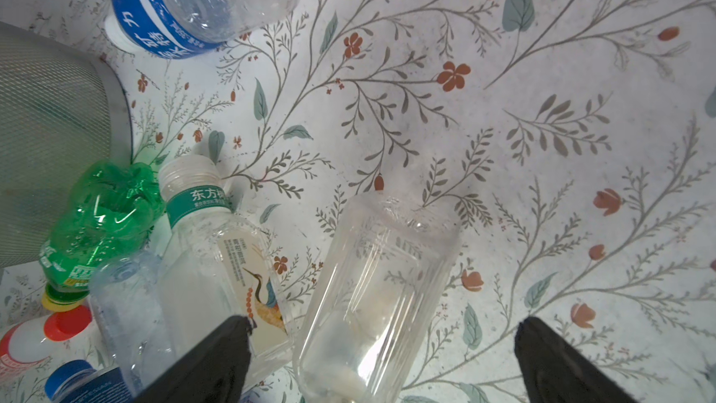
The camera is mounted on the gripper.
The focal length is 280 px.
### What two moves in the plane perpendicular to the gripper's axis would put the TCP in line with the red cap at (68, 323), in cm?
Left 34.4 centimetres, down 18.2 centimetres.

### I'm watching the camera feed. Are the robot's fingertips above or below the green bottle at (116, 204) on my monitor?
Below.

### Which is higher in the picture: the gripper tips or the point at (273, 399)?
The gripper tips.

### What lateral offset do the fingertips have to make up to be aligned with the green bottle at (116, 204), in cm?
Left 22.9 centimetres.

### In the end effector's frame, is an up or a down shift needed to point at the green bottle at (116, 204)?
Down.

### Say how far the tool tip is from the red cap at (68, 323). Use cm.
41.3 centimetres.

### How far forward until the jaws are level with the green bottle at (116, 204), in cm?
13.7 centimetres.

